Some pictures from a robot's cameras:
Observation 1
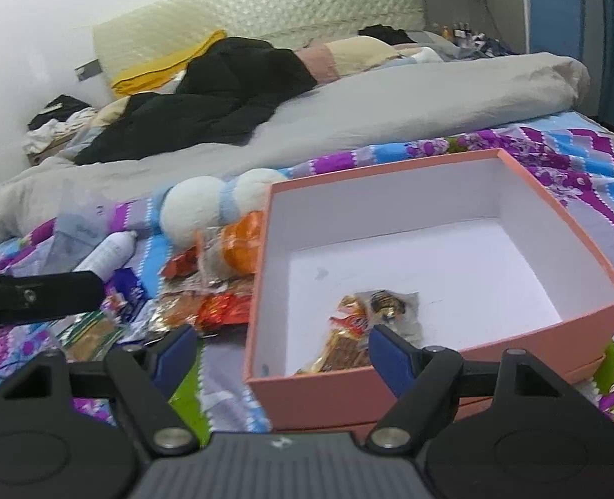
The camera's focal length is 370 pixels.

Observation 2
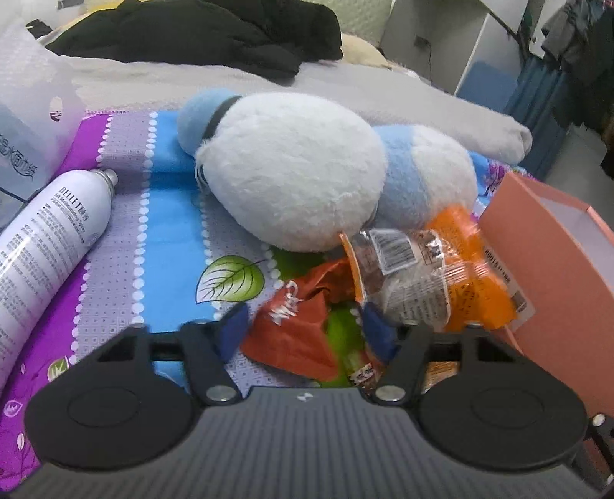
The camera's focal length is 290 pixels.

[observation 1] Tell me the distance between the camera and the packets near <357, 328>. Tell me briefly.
I'd say 0.426 meters.
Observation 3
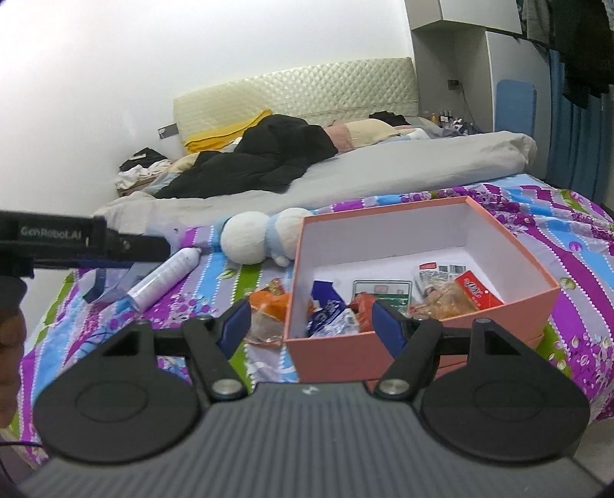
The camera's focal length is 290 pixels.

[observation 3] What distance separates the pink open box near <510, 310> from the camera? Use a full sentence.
The camera is 0.254 meters from the pink open box near <510, 310>.
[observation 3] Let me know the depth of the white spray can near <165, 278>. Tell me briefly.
Maybe 0.589 meters.
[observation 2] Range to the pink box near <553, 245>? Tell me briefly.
The pink box near <553, 245> sits about 0.147 meters away.
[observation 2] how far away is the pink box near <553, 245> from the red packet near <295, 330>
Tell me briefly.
Around 0.184 meters.
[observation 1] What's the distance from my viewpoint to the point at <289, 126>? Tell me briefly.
Depth: 0.822 meters.
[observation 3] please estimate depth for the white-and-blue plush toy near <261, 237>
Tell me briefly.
Around 0.603 meters.
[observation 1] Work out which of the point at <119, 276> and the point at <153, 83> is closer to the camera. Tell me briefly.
That would be the point at <119, 276>.
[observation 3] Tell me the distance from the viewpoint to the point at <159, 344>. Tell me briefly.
Maybe 0.078 meters.
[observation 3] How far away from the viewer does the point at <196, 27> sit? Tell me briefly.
It's roughly 1.587 meters from the lens.
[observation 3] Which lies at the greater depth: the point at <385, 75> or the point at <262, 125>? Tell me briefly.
The point at <385, 75>, it's more distant.
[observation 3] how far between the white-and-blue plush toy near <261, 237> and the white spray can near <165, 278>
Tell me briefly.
Around 0.246 meters.
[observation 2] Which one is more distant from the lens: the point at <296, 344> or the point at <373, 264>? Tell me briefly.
Farther: the point at <373, 264>
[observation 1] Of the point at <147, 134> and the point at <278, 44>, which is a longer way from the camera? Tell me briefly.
My answer is the point at <278, 44>.
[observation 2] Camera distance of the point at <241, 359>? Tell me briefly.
Roughly 0.153 meters.
